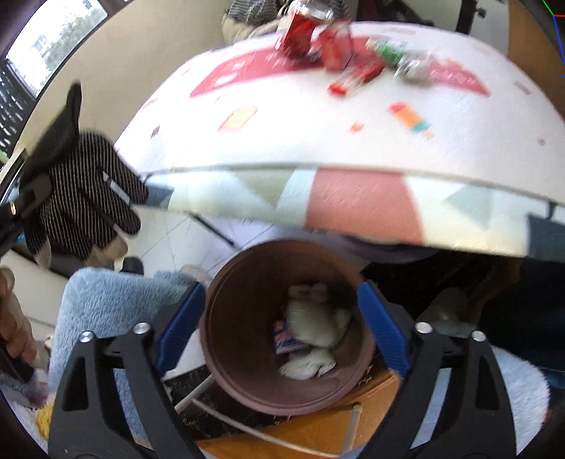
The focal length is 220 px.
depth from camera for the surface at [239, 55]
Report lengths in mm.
around 384 millimetres

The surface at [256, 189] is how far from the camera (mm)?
around 179 millimetres

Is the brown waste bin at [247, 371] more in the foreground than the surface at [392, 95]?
no

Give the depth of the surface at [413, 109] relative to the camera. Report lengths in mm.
around 157 millimetres

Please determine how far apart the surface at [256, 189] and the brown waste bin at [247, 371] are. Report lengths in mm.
around 317 millimetres

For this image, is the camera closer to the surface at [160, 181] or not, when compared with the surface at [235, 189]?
no

